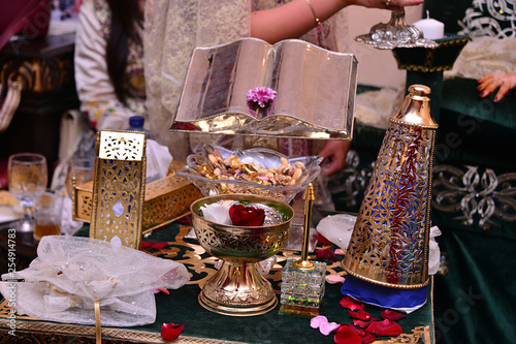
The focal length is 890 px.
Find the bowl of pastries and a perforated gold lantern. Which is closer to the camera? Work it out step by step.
Bowl of pastries: pixel (250, 173), depth ≈ 149.9 cm
Perforated gold lantern: pixel (398, 202), depth ≈ 134.4 cm
Compare the depths: 134.4 < 149.9
Closer: perforated gold lantern
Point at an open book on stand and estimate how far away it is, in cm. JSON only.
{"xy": [281, 75], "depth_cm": 156.0}
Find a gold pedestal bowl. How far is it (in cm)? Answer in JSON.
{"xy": [240, 256], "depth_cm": 129.5}
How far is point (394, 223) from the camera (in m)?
1.34
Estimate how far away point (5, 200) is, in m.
1.95
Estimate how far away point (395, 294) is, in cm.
136.0
